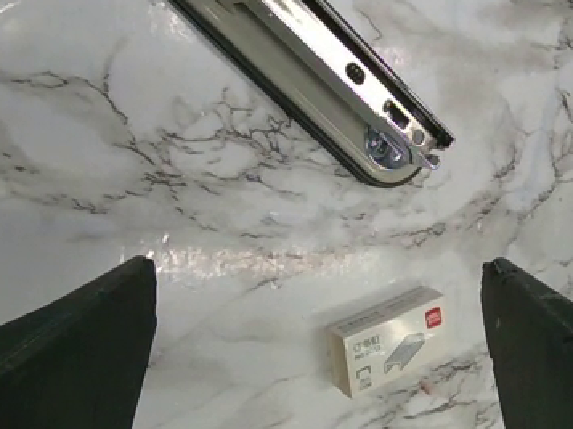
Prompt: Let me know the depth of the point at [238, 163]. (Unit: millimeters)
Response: 238 mm

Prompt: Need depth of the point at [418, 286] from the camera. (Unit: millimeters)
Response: 293 mm

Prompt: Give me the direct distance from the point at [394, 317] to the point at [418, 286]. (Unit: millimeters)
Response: 28 mm

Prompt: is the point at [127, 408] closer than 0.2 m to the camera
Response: yep

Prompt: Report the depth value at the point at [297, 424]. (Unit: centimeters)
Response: 27.8 cm

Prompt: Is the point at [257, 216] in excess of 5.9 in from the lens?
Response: yep

